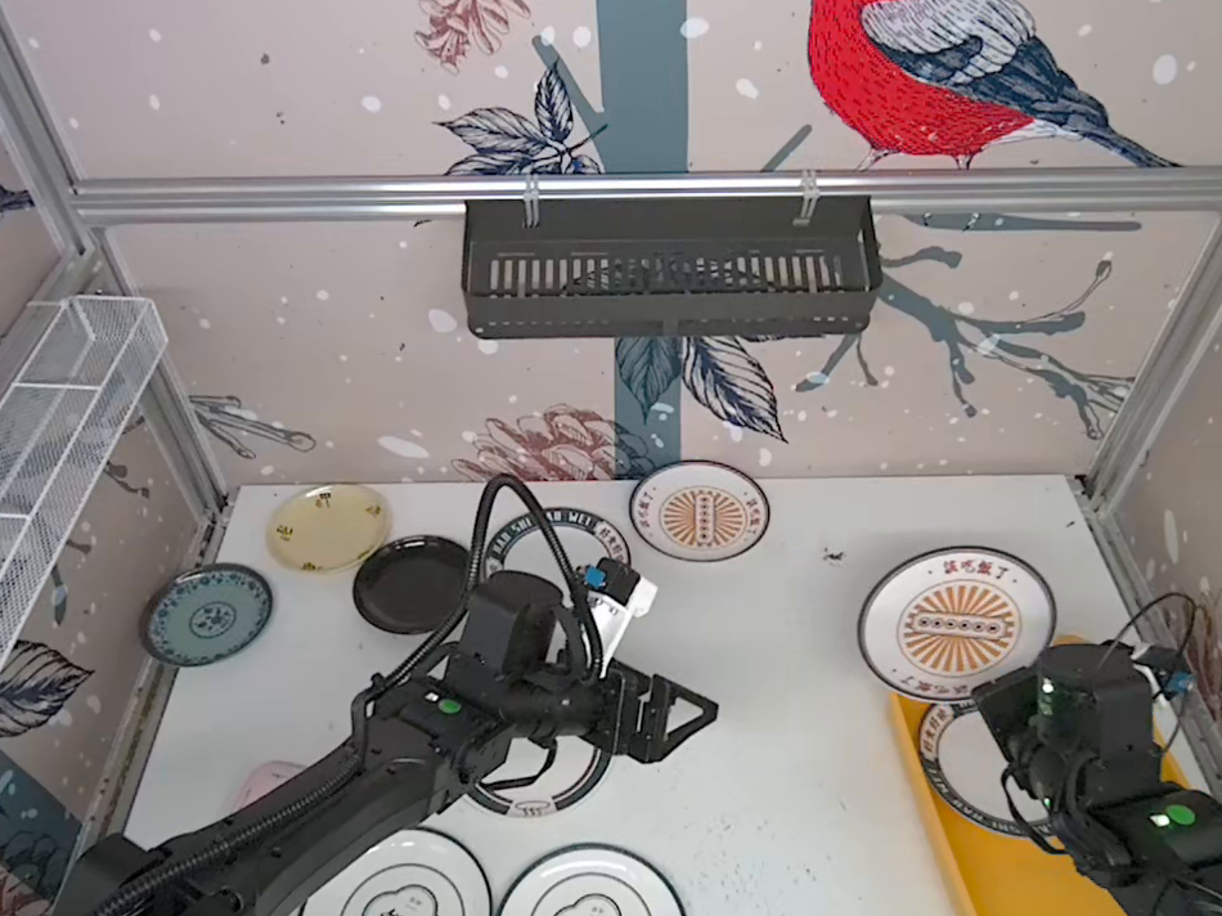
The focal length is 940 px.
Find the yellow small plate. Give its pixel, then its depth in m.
(315, 526), 1.186 m
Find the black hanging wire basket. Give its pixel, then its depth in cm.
(529, 269), 95.5 cm
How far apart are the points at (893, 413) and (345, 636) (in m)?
0.733
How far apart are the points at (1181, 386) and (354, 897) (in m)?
1.083
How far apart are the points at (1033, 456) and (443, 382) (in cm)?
76.8
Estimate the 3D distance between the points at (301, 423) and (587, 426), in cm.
36.6
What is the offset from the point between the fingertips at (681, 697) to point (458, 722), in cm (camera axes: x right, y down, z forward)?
-16.3, -0.9, -18.2
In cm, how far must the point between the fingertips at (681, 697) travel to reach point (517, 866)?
24.8
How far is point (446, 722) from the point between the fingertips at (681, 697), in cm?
24.9
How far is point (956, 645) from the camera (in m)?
0.877
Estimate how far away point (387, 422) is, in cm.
119.6
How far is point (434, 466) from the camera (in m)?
1.248
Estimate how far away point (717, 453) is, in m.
1.234
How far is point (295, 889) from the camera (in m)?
0.493
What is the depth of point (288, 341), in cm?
109.5
